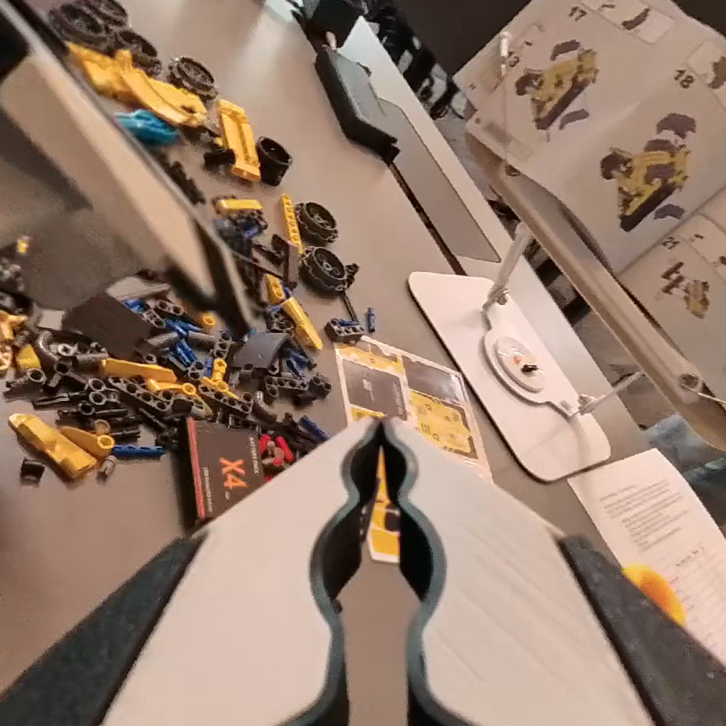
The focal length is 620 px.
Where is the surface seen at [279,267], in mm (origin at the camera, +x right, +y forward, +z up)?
(-59, 472, 63)

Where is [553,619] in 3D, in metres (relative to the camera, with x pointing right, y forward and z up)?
(0.025, 0.076, -0.034)

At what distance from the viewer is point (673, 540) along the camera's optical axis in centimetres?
55.2

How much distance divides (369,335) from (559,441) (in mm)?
201

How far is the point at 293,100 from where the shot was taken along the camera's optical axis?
0.670 m

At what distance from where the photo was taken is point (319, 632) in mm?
75

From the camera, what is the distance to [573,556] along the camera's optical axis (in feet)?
0.288

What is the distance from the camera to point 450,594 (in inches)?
3.20

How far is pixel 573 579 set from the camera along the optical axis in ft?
0.272

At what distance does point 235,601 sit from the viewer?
81 millimetres

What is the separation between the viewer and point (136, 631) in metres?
0.076

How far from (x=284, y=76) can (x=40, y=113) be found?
0.569 meters

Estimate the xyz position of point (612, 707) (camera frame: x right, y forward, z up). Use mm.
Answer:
(29, 63, -39)

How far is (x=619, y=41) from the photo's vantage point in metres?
0.440
